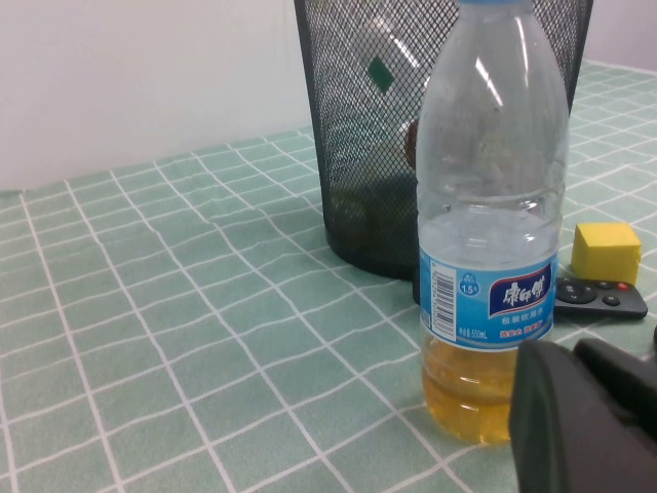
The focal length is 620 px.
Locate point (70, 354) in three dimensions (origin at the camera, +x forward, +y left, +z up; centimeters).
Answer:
(41.5, 16.9, -6.6)

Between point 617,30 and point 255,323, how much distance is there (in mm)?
875

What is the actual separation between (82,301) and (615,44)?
3.036 ft

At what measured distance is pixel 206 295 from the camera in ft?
1.53

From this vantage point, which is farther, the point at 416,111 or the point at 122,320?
the point at 122,320

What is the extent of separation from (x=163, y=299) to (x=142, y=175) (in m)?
0.28

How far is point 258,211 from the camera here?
1.942 feet

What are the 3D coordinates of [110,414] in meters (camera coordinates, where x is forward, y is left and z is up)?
(0.363, 0.125, -0.093)

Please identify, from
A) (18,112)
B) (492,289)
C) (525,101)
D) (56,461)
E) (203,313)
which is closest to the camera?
(525,101)

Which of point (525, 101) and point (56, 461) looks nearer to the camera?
point (525, 101)

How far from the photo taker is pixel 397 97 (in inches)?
16.09

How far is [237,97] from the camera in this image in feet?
2.50

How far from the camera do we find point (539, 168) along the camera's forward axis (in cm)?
25.7

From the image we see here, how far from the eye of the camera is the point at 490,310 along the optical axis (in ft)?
0.91

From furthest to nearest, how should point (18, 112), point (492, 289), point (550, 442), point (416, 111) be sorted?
point (18, 112) → point (416, 111) → point (492, 289) → point (550, 442)

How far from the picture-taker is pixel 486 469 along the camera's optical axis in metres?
0.30

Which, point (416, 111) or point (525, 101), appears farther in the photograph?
point (416, 111)

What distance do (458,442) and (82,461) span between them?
0.20 m

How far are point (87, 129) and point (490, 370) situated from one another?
558mm

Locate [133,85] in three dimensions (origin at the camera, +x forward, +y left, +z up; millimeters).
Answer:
(697, 213, 190)

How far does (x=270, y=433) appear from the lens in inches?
13.33

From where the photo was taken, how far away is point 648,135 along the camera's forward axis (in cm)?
67.4

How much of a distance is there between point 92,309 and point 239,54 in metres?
0.40
